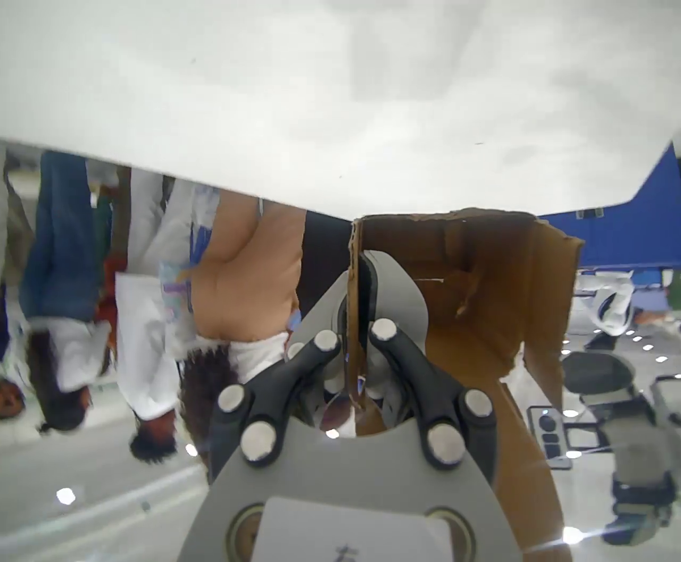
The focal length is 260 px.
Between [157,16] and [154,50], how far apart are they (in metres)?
0.032

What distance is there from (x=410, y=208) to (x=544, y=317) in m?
0.507

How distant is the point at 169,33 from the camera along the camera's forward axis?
6.19 inches

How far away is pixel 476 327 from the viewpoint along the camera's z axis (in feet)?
0.577

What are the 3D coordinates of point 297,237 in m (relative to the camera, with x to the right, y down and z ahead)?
(-0.221, -0.109, 1.006)

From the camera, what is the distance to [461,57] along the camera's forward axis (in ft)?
0.631

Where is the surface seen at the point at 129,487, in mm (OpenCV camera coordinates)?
(-3114, 3043, 2972)

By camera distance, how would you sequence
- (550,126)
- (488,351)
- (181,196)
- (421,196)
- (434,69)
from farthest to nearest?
(181,196), (421,196), (550,126), (434,69), (488,351)

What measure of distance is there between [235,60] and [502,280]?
0.817 ft

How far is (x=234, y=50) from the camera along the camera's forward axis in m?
0.177

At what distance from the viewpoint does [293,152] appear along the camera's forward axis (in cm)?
33.3

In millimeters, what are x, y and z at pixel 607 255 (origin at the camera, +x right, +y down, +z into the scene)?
(1031, -33, 1026)

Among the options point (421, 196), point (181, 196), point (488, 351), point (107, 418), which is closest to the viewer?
point (488, 351)

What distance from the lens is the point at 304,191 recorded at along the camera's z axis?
471 millimetres

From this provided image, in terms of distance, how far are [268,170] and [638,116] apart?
44.8 centimetres

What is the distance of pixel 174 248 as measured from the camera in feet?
3.822

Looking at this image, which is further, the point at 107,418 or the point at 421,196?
the point at 107,418

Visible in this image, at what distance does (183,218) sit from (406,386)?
1.428m

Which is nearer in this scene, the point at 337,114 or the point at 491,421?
the point at 491,421

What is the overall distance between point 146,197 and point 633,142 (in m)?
1.780

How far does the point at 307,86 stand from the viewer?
0.219m

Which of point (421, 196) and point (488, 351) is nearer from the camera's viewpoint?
point (488, 351)

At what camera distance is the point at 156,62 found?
0.179 m
